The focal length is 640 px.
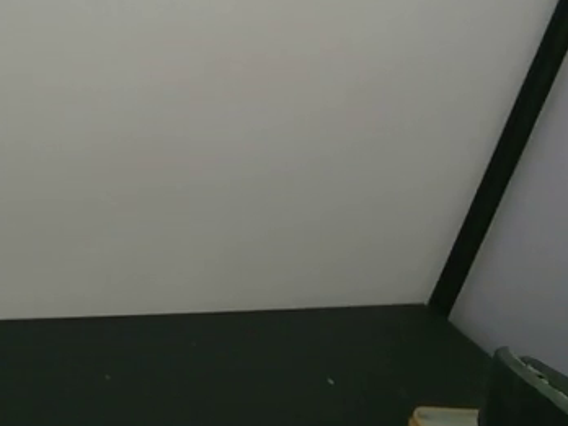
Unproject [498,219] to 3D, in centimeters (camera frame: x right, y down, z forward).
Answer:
(33.6, 0.8, 107.2)

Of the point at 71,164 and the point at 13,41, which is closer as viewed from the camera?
the point at 13,41

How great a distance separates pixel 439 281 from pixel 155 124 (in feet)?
2.013

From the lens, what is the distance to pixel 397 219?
1.019 metres

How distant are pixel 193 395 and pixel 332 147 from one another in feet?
1.234

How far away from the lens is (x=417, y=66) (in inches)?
35.08

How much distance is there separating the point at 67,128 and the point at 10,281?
0.206 meters

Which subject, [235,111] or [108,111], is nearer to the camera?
[108,111]

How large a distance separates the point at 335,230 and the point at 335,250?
0.119 feet

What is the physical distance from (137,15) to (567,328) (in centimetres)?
73.4

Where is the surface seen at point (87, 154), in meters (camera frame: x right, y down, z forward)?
(-0.226, -0.067, 0.714)

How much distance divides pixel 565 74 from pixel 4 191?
798 millimetres

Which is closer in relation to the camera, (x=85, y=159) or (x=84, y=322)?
(x=85, y=159)

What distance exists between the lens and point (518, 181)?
3.429 ft

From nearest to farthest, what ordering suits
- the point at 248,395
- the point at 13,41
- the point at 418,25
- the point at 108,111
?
the point at 13,41, the point at 108,111, the point at 248,395, the point at 418,25

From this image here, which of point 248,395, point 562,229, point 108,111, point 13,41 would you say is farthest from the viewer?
point 562,229

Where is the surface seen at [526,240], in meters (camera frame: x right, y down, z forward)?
(0.362, 0.040, 1.030)

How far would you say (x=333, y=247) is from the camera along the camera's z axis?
982mm

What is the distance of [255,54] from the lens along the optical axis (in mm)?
759

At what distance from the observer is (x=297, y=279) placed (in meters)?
0.978

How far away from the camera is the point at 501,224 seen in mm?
1070

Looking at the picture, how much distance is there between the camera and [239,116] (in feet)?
2.593

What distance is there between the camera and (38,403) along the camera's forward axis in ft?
2.073
